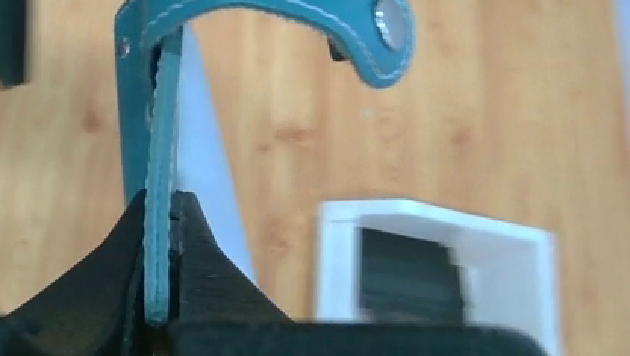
Operator: Depth check: is pixel [37, 100] in front of pixel [377, 167] from the camera's point of view?
Robot: yes
Operator: Depth check: is pixel [250, 176] in front of pixel [492, 90] from the camera's point of view?
Robot: yes
Operator: Depth check: is pixel [53, 43] in front of pixel [291, 165] from the camera's point of view?
Robot: yes
Operator: Does pixel [268, 284] fall at a range of less than 0.97 m from the camera?
Robot: yes
